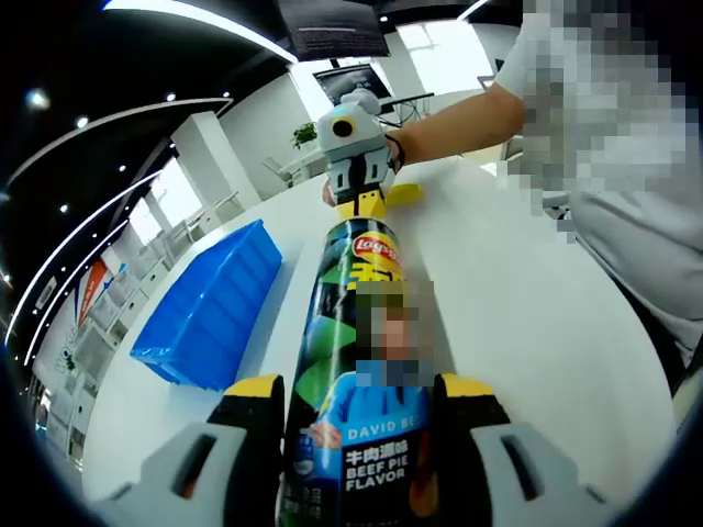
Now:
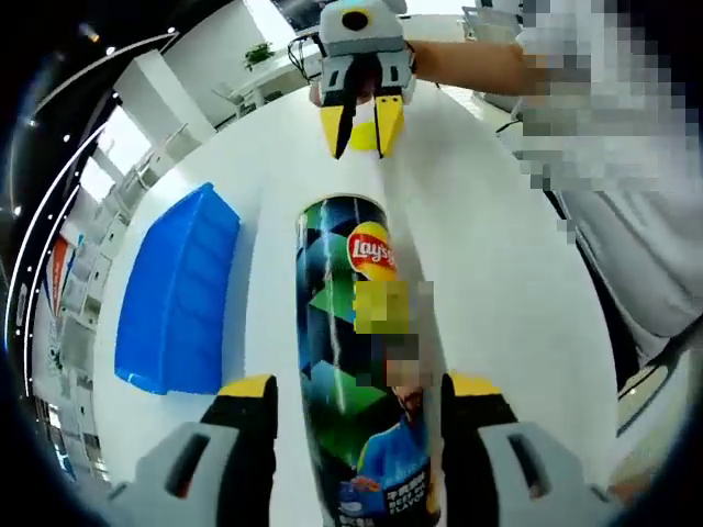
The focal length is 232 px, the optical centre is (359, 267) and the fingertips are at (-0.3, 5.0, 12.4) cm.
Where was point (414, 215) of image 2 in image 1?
[427, 245]
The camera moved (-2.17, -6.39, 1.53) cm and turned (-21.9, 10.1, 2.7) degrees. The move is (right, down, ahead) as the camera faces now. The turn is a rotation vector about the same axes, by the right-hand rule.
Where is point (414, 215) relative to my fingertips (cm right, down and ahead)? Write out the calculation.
In image 1: (427, 245)
Lens distortion: small
Without the rotation = (427, 245) rotated by (21.9, -10.1, -2.7) degrees = (386, 147)
Shift in y = 147 − 215 = -68 px
Pixels from centre = 147 − 267 = -120 px
Depth = (focal length × move down − pixels from centre × move ahead) ÷ shift = (232 × (-6.39) − (-120) × 1.53) ÷ (-68) = (-1482.48 − (-183.6)) ÷ (-68) = -1298.88 ÷ (-68) = 19.1 cm
Right of the camera ≈ 4.7 cm
Down from the camera ≈ -4.4 cm
Offset = (right, down, depth) − fingertips = (4.7, -4.4, 19.1) − (-0.3, 5.0, 12.4) = (5.0, -9.4, 6.7) cm
Would the fingertips close on that exact spot? no
